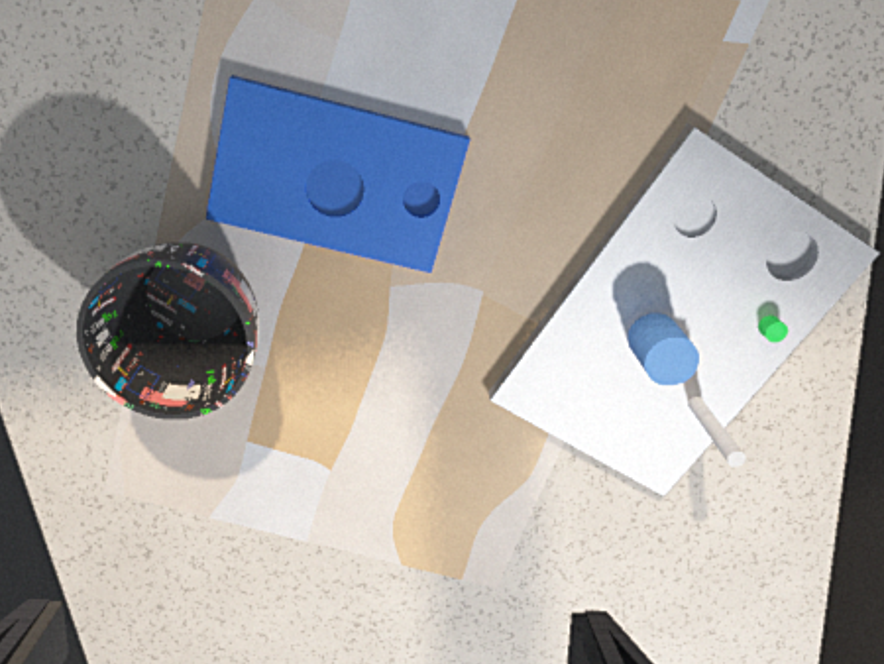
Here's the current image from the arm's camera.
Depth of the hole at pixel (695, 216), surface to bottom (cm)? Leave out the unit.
0.3

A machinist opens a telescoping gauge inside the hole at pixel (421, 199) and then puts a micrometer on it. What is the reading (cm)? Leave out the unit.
2.0

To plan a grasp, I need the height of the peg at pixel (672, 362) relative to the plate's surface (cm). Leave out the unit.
3.3

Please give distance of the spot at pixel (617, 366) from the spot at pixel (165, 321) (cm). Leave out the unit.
26.4

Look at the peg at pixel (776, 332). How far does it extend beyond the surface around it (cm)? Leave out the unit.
1.0

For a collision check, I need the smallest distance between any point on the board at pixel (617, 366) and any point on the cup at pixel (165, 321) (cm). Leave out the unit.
14.3

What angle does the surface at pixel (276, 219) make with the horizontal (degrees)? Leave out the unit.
0

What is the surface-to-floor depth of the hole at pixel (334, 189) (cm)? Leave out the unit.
0.4

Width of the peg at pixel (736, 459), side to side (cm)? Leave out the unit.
1.0

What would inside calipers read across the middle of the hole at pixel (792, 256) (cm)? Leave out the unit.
2.9

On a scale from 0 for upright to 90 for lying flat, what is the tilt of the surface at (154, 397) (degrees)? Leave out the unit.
3

